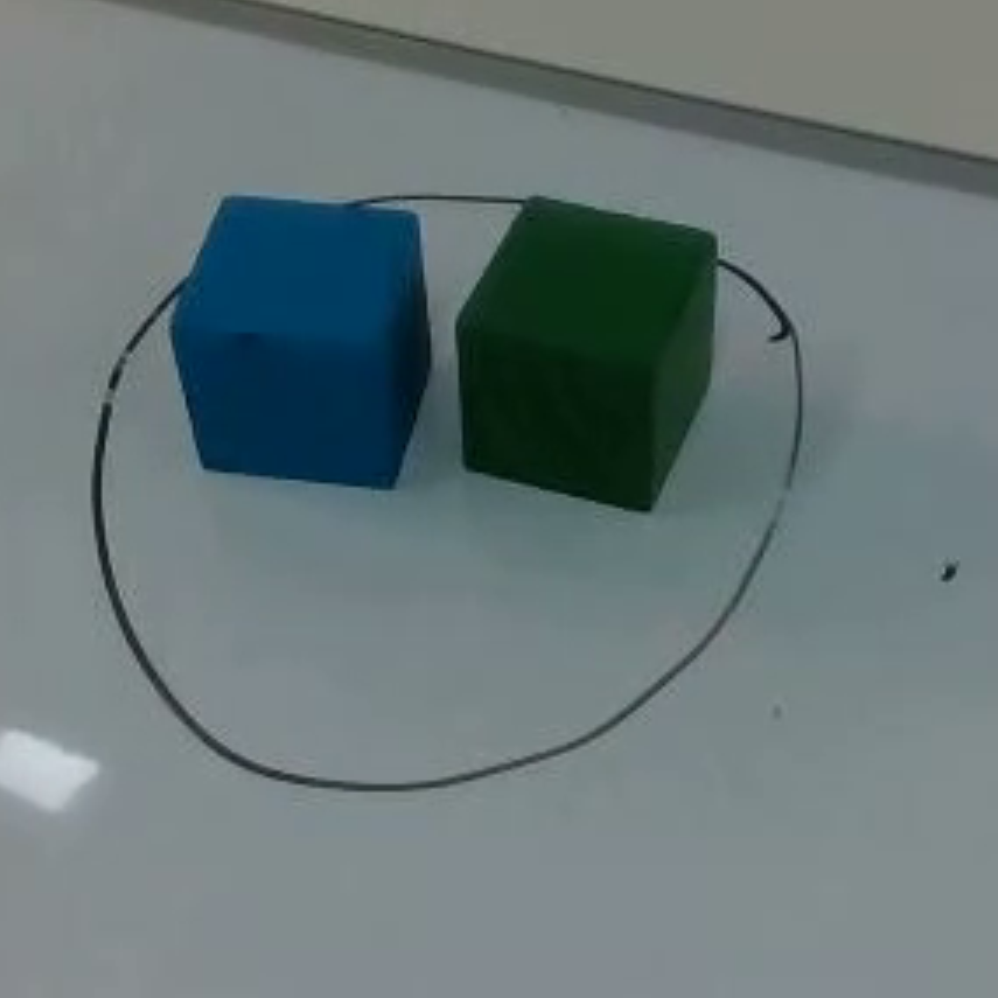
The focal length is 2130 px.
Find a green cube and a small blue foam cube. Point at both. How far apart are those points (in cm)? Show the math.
Green cube: pixel (590, 327), depth: about 48.5 cm
Small blue foam cube: pixel (299, 320), depth: about 49.1 cm
Offset in the image plane: about 6.7 cm
Depth offset = 49.1 - 48.5 = 0.6 cm
Straight-line distance = sqrt(offset in the image plane^2 + depth offset^2) = sqrt(6.7^2 + 0.6^2) = 6.7 cm
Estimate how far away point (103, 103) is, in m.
0.638
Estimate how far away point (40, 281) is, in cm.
58.5
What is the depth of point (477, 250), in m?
0.586
